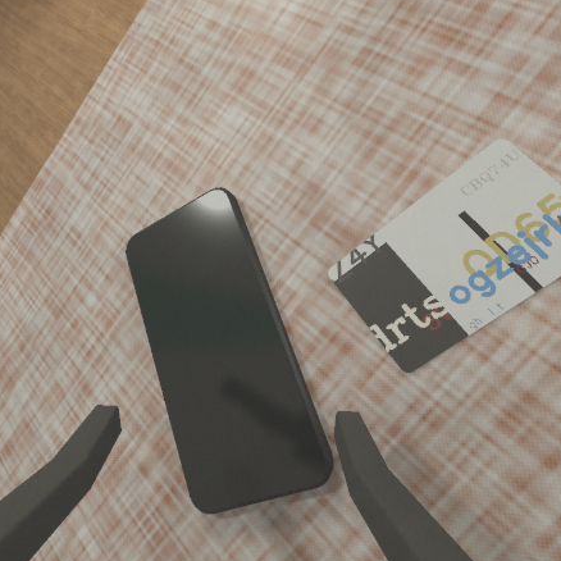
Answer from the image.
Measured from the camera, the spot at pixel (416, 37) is 16.4 centimetres away.
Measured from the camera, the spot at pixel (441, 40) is 16.0 centimetres away.
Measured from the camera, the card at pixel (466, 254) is 14.3 centimetres away.
